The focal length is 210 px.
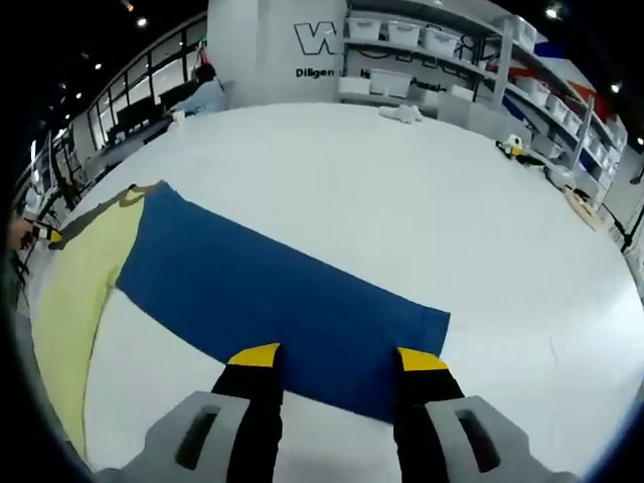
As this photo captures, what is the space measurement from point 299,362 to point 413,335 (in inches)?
3.09

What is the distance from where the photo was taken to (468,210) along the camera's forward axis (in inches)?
9.74

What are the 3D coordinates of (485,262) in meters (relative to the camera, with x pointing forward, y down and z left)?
(0.187, 0.011, -0.162)

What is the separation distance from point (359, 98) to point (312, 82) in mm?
841

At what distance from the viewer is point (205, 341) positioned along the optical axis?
12.4cm

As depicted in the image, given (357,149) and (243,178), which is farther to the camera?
(357,149)

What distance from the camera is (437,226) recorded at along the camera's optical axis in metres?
0.219

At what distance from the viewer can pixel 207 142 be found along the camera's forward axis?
0.425 metres

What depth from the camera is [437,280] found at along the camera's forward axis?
0.562 feet

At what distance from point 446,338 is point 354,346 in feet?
0.232

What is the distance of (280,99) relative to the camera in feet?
6.687

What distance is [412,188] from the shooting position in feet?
0.890

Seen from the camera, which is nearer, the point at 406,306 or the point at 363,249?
the point at 406,306

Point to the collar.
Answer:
(132,194)

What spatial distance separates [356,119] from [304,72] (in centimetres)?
212.8

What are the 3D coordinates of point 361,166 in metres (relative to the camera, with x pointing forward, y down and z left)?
(0.308, -0.131, -0.043)

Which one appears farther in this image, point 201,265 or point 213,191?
point 213,191

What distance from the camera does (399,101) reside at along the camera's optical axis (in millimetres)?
1497
